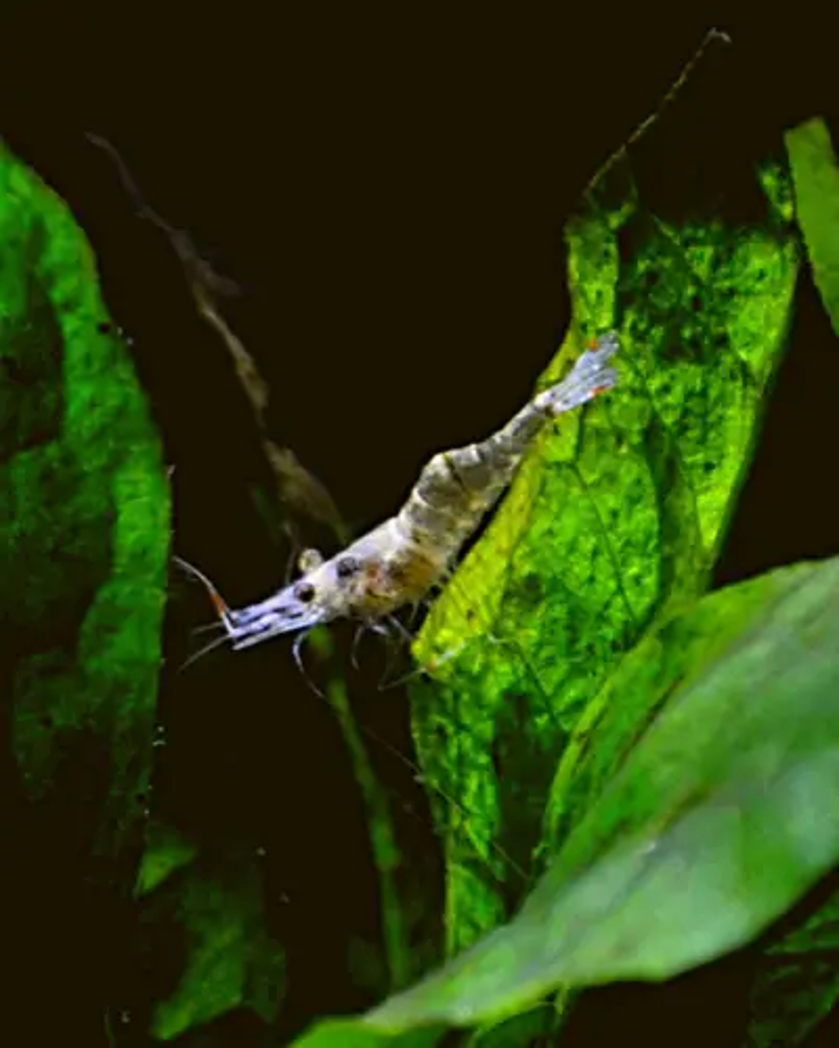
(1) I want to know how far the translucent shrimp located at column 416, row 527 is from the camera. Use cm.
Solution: 14.0cm.
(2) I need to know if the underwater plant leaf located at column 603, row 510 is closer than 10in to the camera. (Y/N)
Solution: Y.
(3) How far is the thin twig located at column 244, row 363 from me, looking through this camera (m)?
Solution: 0.141m.
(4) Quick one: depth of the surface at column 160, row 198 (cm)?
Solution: 14.4cm.
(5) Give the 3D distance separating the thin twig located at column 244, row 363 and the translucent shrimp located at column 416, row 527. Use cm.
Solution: 1.5cm.
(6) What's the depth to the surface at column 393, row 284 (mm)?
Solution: 152mm.
